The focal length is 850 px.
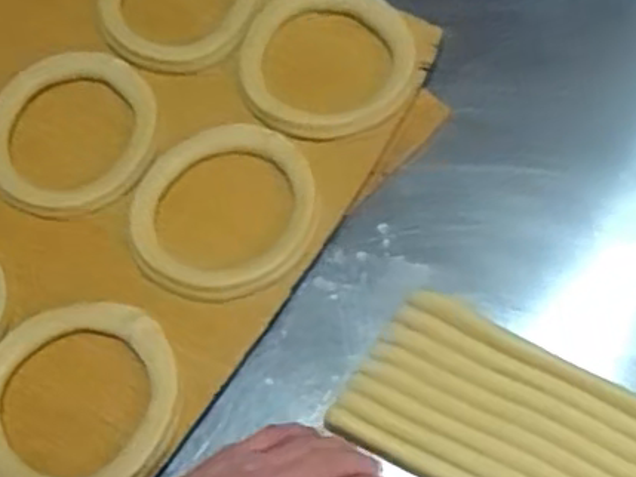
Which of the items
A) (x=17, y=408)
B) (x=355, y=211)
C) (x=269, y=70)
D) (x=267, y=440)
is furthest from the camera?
(x=269, y=70)

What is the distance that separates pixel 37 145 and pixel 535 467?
1.515 ft

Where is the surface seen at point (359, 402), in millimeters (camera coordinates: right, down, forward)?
(29, 113, 576)

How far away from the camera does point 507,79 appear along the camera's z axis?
0.723 m

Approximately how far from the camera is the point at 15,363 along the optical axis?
60.7cm

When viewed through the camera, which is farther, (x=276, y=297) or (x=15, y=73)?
(x=15, y=73)

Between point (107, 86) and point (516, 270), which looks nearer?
point (516, 270)

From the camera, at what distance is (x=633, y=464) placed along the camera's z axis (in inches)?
21.24

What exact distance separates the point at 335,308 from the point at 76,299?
0.193 meters

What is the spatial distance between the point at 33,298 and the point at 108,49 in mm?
247

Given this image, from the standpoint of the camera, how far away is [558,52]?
2.401ft

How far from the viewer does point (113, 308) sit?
0.619m

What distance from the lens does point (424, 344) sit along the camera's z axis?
587mm

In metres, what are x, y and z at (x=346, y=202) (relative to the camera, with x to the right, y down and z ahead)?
(0.022, -0.027, 0.671)

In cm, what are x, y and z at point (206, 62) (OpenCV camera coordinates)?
(-9.4, -14.8, 74.0)

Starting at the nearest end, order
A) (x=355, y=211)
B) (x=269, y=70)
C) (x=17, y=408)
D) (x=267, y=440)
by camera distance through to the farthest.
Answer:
(x=267, y=440) → (x=17, y=408) → (x=355, y=211) → (x=269, y=70)

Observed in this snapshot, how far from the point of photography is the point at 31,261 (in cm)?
65.4

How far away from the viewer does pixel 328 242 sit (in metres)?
0.657

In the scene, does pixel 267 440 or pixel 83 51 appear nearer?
pixel 267 440

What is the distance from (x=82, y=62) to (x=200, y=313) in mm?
265

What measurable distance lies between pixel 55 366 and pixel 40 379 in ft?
0.045

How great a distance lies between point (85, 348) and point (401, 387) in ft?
0.753

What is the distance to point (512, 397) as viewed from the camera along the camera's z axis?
0.567m
